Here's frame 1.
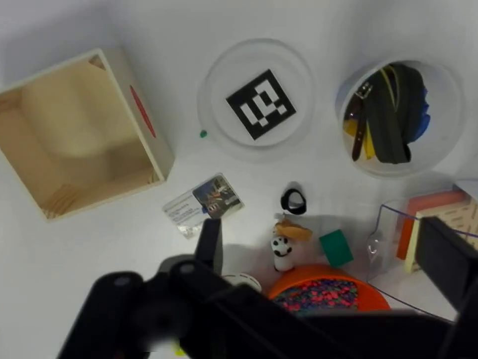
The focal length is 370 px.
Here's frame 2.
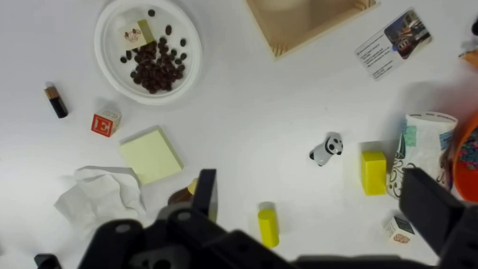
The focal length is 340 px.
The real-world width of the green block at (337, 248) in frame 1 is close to 31 mm.
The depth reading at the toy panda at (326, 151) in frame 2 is 524 mm.
